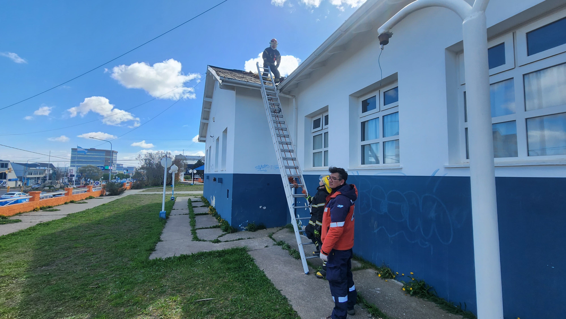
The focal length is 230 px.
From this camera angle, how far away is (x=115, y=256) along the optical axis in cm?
493

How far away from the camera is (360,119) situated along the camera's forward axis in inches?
191

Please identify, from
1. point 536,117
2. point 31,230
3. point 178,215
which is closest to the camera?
point 536,117

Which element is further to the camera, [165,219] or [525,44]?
[165,219]

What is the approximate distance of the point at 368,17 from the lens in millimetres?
3922

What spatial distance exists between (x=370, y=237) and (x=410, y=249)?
84 centimetres

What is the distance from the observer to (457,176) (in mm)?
2883

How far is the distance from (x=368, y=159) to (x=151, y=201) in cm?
1600

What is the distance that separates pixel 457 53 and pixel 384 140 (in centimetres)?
164

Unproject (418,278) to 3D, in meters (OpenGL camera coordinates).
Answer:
(1.98, -1.74, -3.33)

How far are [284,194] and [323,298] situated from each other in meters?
4.31

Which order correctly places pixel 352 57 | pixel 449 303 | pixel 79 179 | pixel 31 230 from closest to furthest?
1. pixel 449 303
2. pixel 352 57
3. pixel 31 230
4. pixel 79 179

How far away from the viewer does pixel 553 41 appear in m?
2.39

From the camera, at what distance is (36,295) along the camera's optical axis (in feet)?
11.0

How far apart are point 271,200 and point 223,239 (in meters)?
1.92

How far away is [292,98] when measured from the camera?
7.31 metres

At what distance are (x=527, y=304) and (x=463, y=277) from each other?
547 mm

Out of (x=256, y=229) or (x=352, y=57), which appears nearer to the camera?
(x=352, y=57)

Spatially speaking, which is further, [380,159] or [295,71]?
[295,71]

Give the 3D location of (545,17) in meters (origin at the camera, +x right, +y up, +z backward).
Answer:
(2.81, 1.52, -2.43)

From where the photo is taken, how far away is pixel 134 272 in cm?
409

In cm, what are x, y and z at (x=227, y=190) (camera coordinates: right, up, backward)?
(-183, -103, -755)

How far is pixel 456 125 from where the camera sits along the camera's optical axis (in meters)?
3.10
